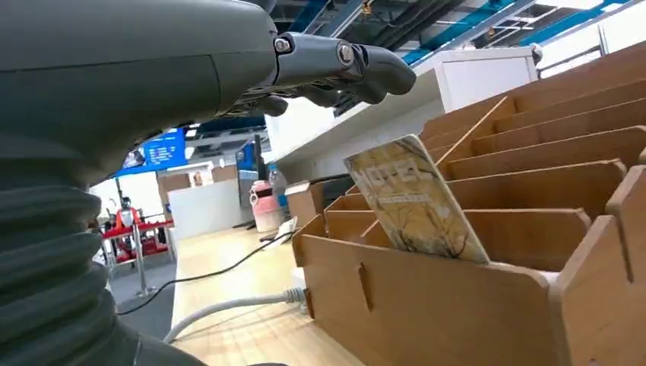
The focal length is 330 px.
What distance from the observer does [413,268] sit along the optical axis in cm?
11.9

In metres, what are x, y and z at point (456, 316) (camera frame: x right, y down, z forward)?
(0.041, 0.042, 0.104)

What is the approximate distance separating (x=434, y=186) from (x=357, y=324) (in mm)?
107

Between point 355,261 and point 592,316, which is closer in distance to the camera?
point 592,316

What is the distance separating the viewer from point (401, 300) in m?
0.13

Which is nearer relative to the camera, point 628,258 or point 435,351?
point 628,258

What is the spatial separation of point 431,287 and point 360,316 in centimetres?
6.5

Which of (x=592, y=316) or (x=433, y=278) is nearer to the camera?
(x=592, y=316)

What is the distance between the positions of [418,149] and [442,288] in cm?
4.9

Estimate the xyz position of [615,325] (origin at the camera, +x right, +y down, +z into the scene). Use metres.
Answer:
(0.072, 0.036, 0.081)

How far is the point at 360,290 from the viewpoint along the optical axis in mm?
158

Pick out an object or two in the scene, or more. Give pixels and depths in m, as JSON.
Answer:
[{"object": "rack", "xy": [457, 304], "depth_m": 0.103}, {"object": "yellowish card marked HOTEL", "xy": [416, 199], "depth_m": 0.103}]

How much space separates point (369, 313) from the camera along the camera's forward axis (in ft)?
0.51

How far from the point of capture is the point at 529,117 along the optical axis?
0.18 metres

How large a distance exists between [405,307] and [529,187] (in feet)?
0.22

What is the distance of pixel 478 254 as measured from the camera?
0.309 ft

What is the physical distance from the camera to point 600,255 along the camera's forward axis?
0.08 m

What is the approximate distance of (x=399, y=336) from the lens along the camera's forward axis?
136mm
